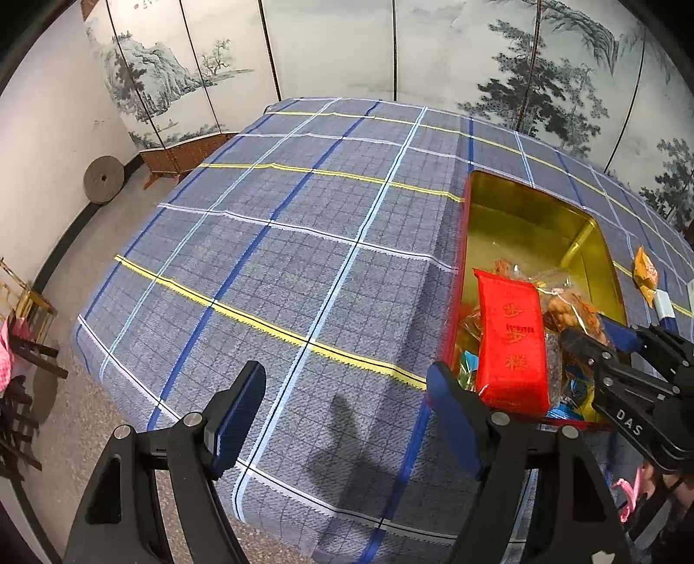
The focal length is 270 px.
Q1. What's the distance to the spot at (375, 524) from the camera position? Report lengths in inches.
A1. 5.1 in

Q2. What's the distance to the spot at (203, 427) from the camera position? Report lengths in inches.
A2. 2.7 in

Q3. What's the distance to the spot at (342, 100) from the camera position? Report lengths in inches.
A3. 19.5 in

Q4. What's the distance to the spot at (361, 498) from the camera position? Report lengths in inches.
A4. 5.6 in

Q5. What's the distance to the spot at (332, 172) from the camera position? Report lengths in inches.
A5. 12.8 in

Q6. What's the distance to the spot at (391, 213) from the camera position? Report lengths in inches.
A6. 10.9 in

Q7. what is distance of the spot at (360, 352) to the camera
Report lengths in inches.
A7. 7.8 in

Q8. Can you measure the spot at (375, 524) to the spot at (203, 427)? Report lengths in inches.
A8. 5.7 in

